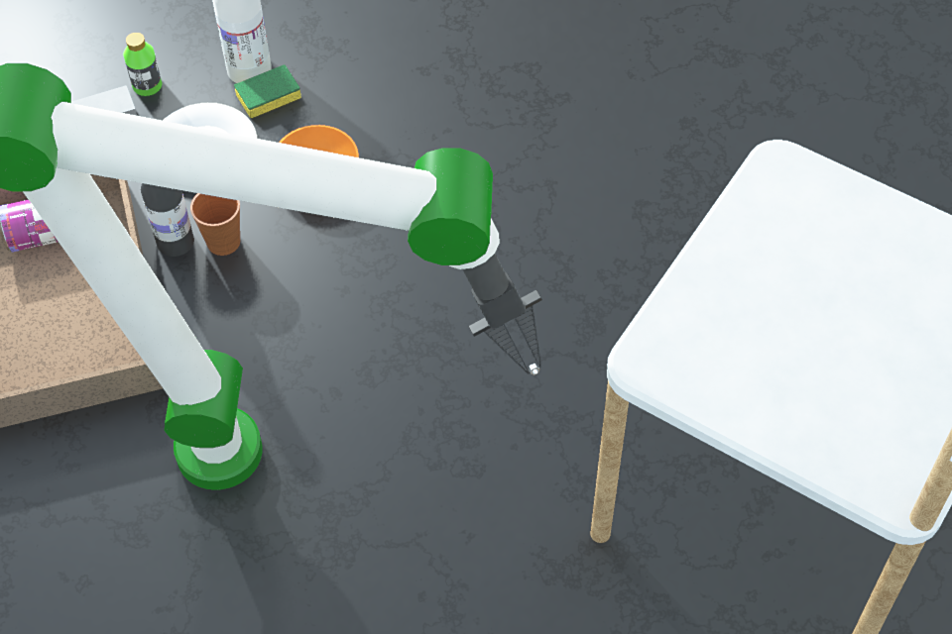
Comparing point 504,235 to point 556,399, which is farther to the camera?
point 504,235

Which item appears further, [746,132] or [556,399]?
[746,132]

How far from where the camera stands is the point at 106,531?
228.3 cm

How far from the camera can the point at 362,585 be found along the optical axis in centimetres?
223.4

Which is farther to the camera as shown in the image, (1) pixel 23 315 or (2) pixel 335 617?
(1) pixel 23 315

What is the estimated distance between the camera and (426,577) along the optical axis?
2240 mm

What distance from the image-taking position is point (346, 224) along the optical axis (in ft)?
8.458

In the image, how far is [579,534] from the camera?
2.274m

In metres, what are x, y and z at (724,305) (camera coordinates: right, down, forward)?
(0.298, -0.014, 1.933)

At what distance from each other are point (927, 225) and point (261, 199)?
82.1cm

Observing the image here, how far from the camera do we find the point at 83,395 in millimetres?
2370

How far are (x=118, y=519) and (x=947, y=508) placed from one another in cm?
115.1

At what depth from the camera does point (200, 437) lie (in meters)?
2.207

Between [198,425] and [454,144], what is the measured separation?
2.412 feet

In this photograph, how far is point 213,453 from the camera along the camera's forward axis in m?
2.277

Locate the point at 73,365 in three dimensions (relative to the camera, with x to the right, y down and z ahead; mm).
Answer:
(-607, 73, 2433)

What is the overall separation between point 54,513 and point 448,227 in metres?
0.822
